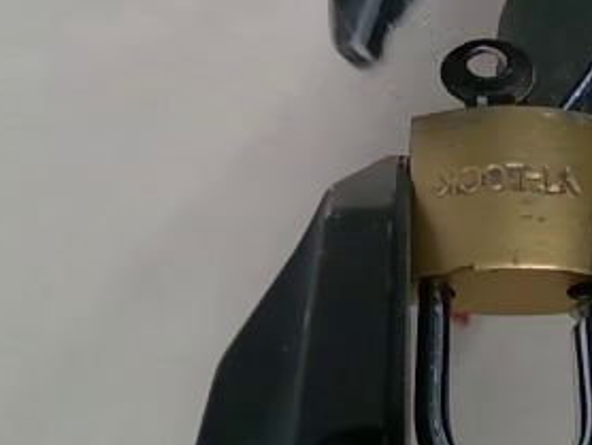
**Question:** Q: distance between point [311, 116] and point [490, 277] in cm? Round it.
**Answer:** 18

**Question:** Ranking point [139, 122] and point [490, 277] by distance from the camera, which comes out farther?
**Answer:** point [139, 122]

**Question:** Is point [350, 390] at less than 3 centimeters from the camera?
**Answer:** Nope.

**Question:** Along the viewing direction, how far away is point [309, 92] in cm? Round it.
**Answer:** 26

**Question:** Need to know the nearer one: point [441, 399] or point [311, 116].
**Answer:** point [441, 399]

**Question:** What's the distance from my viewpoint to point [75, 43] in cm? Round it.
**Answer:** 28

